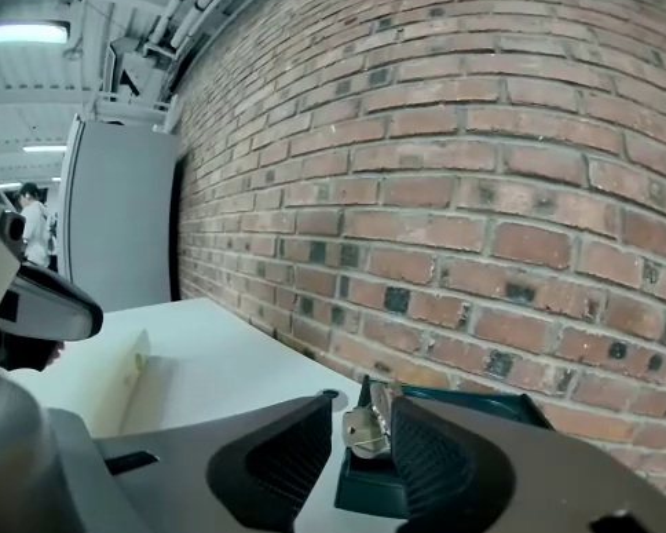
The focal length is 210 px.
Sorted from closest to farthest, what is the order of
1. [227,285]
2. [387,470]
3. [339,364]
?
[387,470] < [339,364] < [227,285]

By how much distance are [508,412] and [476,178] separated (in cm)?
32.7

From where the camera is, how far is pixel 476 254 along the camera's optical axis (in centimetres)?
24.7

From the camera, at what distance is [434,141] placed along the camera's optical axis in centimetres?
27.9

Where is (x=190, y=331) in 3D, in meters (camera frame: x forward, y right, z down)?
(0.509, -0.396, 0.164)

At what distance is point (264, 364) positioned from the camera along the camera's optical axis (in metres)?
0.40

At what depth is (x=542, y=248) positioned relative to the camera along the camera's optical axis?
7.52 inches

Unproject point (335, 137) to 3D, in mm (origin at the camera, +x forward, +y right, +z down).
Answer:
(393, -2, -260)

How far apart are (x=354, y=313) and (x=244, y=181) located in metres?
0.51

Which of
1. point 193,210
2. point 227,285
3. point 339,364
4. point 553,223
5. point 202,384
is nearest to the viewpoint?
point 553,223

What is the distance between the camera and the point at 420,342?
0.30 metres

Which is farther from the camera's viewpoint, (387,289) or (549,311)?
(387,289)

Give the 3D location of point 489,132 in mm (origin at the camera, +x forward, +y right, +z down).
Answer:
(228, 214, -202)

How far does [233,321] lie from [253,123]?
1.975 feet

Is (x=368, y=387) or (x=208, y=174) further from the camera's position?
(x=208, y=174)

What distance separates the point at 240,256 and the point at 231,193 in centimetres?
21.2

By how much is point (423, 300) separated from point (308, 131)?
0.43m

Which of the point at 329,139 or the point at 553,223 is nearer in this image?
the point at 553,223

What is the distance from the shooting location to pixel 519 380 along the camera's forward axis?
19.8 cm

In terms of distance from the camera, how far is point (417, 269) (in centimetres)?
30.0

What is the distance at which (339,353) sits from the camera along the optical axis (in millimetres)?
396

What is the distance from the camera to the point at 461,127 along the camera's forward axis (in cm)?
25.2

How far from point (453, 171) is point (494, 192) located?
67 millimetres
